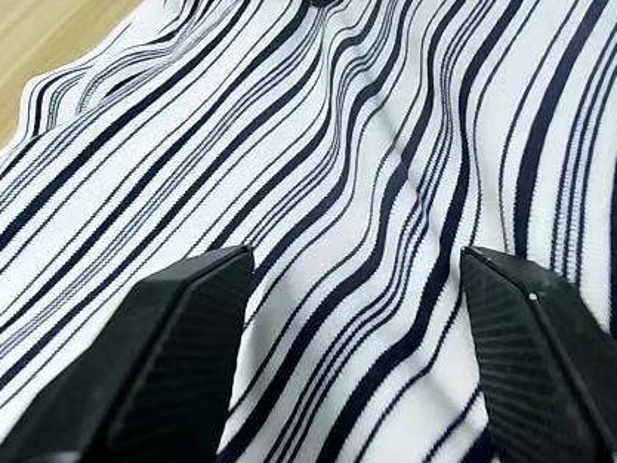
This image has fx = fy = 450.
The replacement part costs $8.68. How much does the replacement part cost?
$8.68
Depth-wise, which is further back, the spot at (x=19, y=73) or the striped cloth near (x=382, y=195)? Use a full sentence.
Of the spot at (x=19, y=73) and the striped cloth near (x=382, y=195), the more remote from the camera is the spot at (x=19, y=73).
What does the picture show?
A white cloth with dark stripes lies rumpled on a wooden-looking surface, with two black gripper fingers in front of it.
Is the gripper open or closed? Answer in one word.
Open
